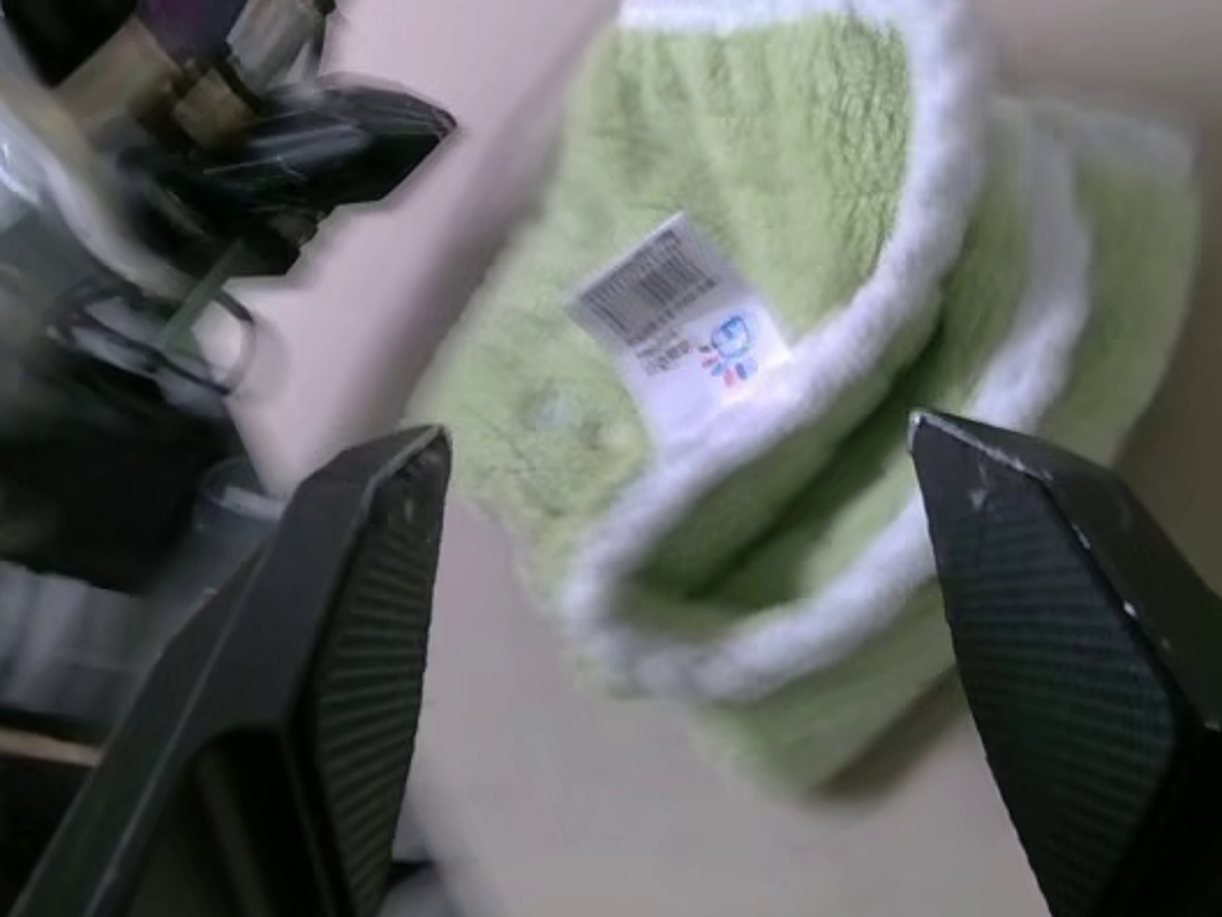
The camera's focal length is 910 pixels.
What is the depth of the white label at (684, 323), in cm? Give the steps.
Actual span: about 3.1 cm
Edges: (621, 372), (743, 280)
Span in pixels = sqrt((743 - 621)^2 + (372 - 280)^2) = 153 px
Distance = focal length * actual span / span in pixels = 910 * 3.1 / 153 = 18.4 cm
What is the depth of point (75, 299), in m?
0.287
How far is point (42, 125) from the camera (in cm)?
22.1
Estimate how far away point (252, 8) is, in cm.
24.1
